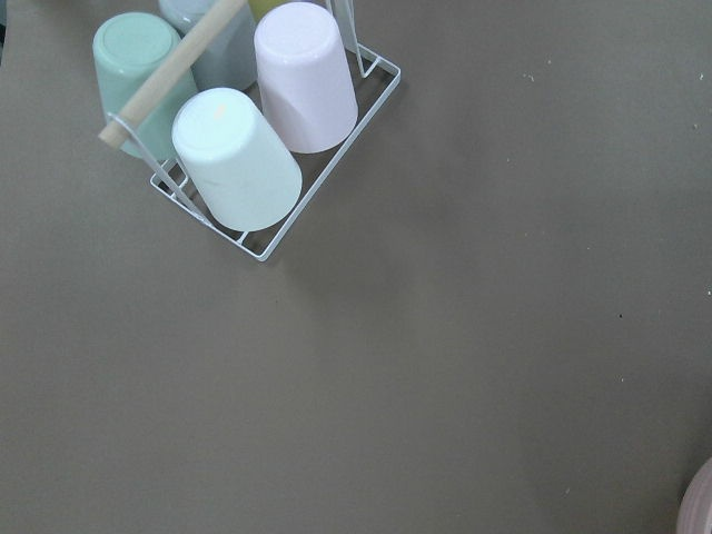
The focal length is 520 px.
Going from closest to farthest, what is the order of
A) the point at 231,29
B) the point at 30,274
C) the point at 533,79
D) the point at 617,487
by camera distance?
the point at 231,29 < the point at 617,487 < the point at 30,274 < the point at 533,79

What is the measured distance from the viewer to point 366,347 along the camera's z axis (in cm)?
44.4

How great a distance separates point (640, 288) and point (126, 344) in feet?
1.48

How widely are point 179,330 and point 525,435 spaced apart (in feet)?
1.00

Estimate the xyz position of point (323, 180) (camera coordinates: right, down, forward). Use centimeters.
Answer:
(-3.1, -8.3, 48.3)

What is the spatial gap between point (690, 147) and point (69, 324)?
58.9 cm

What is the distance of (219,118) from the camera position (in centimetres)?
31.3

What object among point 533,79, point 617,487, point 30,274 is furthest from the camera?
point 533,79

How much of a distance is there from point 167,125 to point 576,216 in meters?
0.35

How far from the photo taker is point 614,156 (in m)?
0.48

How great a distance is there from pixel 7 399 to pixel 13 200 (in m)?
0.18

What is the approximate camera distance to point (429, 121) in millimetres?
497

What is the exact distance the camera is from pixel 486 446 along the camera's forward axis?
42.1 cm

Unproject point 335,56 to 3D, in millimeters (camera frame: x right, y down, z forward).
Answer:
(-14, -141, 340)

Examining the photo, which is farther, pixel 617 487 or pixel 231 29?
pixel 617 487

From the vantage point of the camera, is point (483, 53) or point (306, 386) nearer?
point (306, 386)

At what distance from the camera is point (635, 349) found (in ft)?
1.43

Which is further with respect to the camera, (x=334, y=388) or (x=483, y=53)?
(x=483, y=53)

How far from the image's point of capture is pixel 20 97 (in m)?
0.52

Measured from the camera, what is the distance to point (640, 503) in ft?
1.33

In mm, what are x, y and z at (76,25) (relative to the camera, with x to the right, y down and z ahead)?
(-292, -255, 536)

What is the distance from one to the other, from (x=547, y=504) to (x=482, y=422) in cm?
7.9

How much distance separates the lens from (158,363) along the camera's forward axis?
0.45 m
